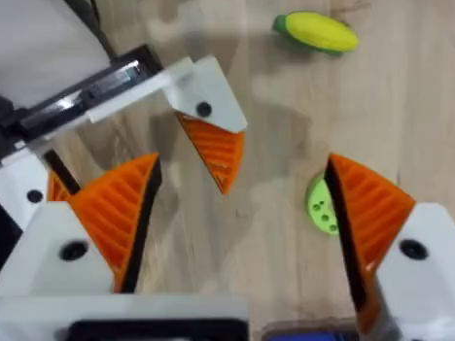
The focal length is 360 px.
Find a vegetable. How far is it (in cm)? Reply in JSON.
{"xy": [313, 33], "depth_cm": 36.4}
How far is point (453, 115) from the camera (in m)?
0.437
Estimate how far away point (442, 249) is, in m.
0.125
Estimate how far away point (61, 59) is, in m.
0.181
